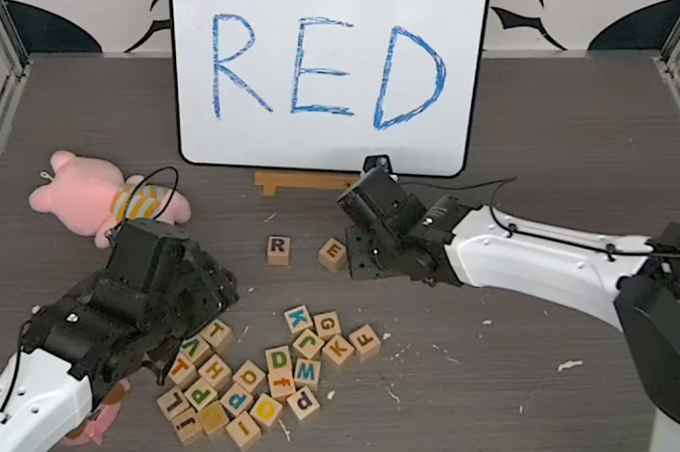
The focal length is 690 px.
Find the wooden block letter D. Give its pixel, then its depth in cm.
(279, 360), 86.1 cm
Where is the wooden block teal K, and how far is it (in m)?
(298, 317), 0.895 m
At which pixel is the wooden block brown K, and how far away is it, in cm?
(338, 349), 86.8 cm
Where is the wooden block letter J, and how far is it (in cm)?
(307, 344), 87.6 cm
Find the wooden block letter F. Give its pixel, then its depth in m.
(365, 339), 0.878 m
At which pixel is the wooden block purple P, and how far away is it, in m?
(302, 403), 0.830 m
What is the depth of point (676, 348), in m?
0.484
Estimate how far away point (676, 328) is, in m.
0.488
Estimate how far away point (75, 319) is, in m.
0.574
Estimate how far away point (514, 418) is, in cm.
85.0
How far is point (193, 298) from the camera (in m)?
0.732
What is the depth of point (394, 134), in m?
0.980
